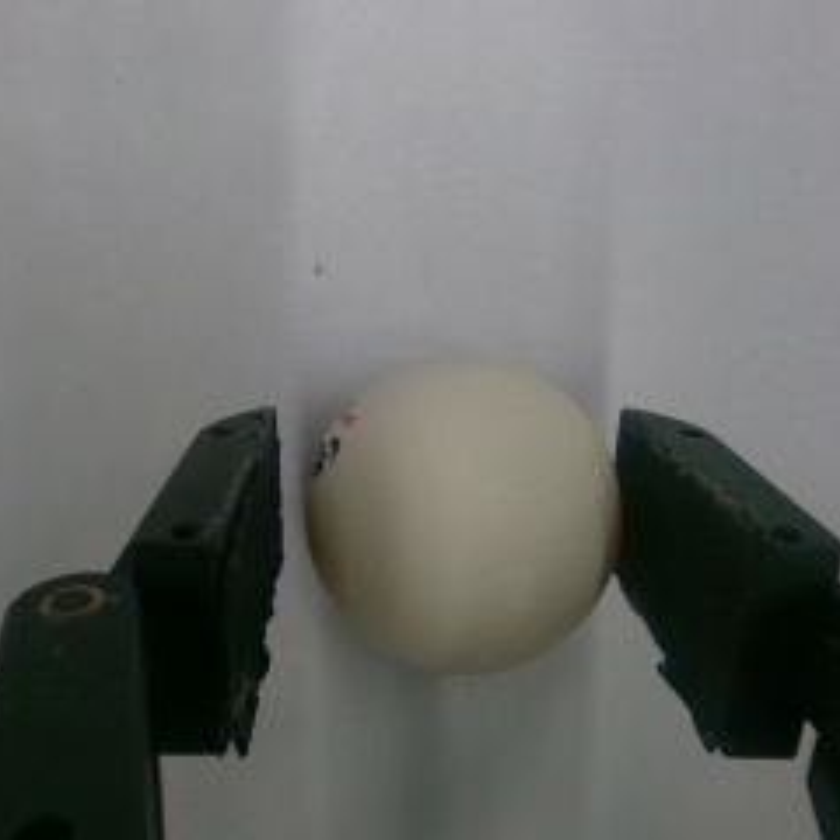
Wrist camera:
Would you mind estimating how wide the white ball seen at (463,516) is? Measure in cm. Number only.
3.5
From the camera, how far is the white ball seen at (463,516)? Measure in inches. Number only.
3.0
